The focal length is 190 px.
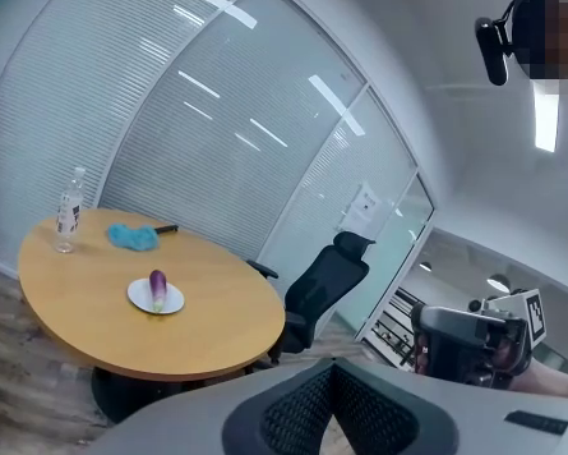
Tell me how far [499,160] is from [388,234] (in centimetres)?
181.7

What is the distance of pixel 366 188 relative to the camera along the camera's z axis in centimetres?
170.2

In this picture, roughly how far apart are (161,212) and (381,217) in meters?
1.910

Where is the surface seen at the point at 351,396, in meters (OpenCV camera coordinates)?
(0.029, 0.081, 0.067)

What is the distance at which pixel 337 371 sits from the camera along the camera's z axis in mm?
82

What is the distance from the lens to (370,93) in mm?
1427

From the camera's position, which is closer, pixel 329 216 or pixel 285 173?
pixel 285 173

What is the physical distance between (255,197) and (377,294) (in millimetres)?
2141

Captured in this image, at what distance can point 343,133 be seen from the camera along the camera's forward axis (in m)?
1.455

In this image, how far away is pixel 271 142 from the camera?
4.221 ft

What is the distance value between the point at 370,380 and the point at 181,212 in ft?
4.347

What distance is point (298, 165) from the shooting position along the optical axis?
139.9 centimetres

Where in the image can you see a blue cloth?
[133, 237]

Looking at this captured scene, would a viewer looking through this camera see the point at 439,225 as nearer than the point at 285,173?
No

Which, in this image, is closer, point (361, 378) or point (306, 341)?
point (361, 378)

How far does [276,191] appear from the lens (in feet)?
4.574

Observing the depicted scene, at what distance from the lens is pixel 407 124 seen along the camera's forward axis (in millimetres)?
1634

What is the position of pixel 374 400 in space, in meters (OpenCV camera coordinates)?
(0.034, 0.071, 0.053)
